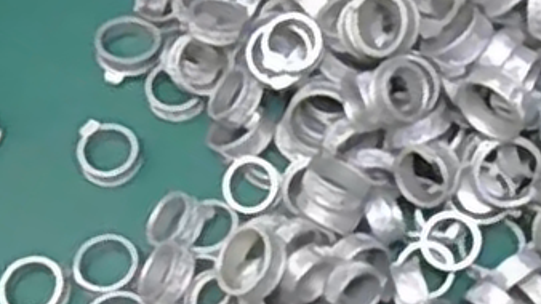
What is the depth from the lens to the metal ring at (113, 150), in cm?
44.4
